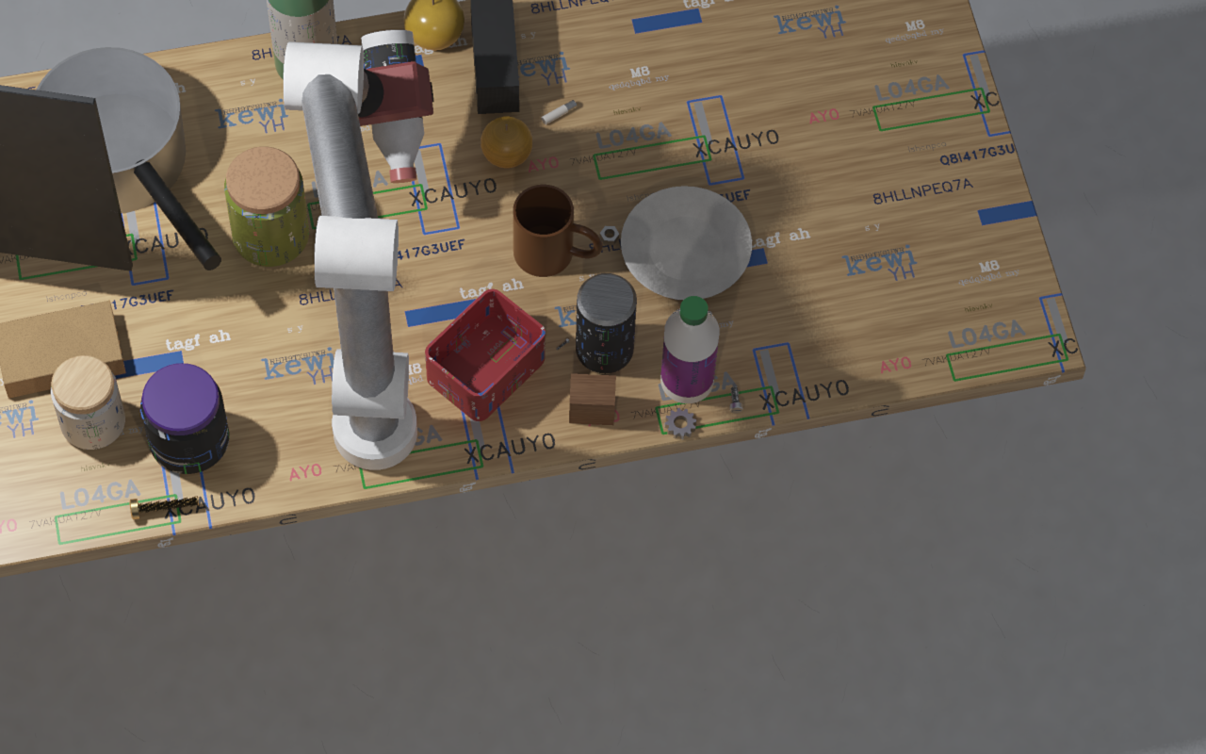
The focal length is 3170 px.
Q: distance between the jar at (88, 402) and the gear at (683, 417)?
0.66 meters
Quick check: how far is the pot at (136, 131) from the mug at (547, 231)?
0.50 meters
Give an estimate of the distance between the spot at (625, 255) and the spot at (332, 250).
0.58 meters
